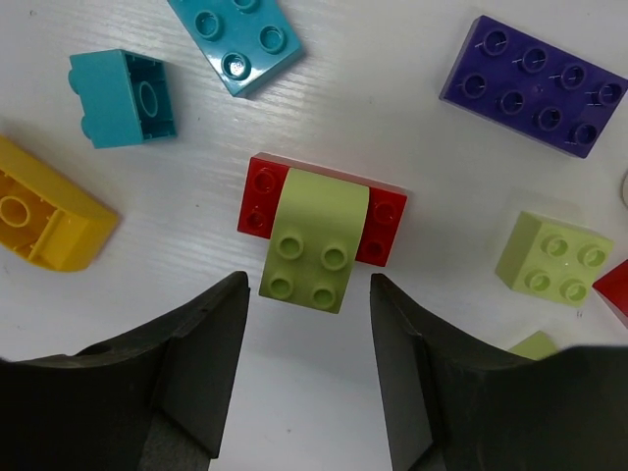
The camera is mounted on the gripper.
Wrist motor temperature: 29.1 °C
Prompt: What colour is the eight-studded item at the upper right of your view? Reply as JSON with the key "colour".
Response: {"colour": "purple"}

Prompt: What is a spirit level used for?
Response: A spirit level is used to check whether a surface is perfectly horizontal or vertical.

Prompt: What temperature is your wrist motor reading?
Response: My wrist motor is reading 29.1 °C.

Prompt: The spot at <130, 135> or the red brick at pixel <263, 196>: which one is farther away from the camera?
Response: The red brick at pixel <263, 196>.

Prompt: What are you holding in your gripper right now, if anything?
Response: Nothing, the fingers are open

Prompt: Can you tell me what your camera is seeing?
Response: I see colourful studded toy bricks scattered on a pale surface, with a curved lime brick on top of a red one between my two black gripper fingers.

